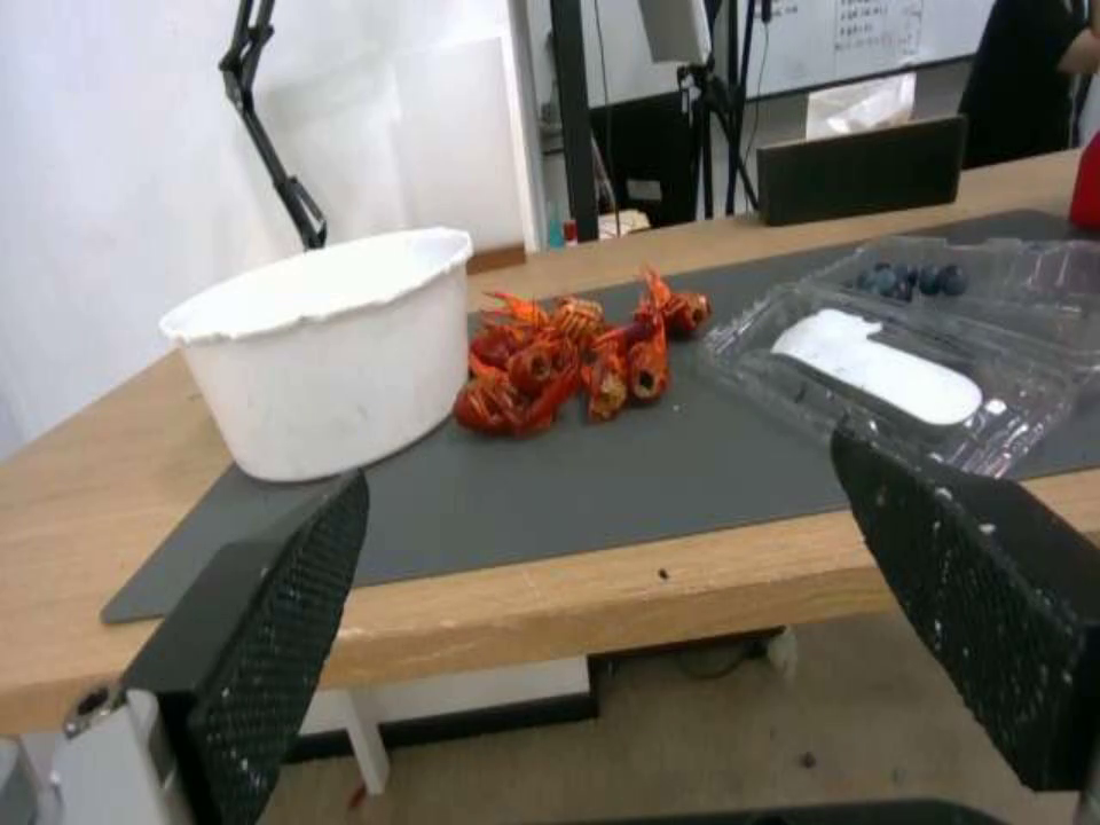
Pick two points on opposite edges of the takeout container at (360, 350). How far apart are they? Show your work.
Actual size ~ 17.9 cm
Edge pixels: (204, 396), (466, 320)
Apparent size = sqrt((466 - 204)**2 + (396 - 320)**2) = 273 px
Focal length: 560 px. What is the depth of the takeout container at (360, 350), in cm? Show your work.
Depth = focal length * actual size / apparent size = 560 * 17.9 / 273 = 36.7 cm
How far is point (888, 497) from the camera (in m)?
0.10
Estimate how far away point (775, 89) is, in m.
2.58
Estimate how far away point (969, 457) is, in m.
0.27
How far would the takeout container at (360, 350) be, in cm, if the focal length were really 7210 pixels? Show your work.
Depth = focal length * actual size / apparent size = 7210 * 17.9 / 273 = 472.7 cm
